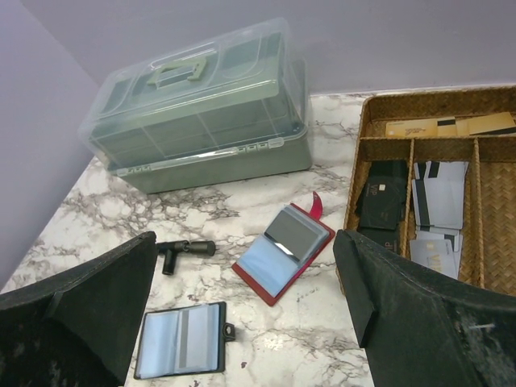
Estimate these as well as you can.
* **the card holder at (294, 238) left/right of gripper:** right
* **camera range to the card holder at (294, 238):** 52.0 cm
